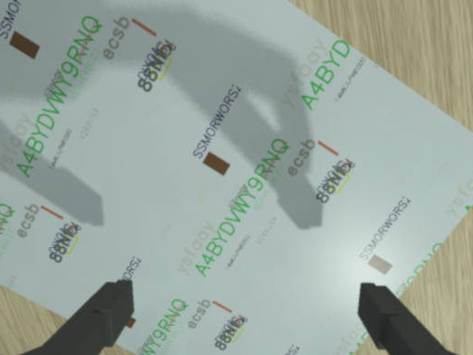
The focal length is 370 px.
<question>In this wrist-cam shot, is the sheet of paper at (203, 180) right of the fingers?</question>
<answer>no</answer>
<question>Sideways and up-down adjustment to point the claw at the surface at (77, 189)? Answer in a sentence.</question>
<answer>Adjust 0.091 meters to the left and 0.038 meters up.</answer>
<question>State the distance between the gripper fingertips and the surface at (281, 282). Tell me briefly.</question>
<answer>About 0.057 meters.</answer>
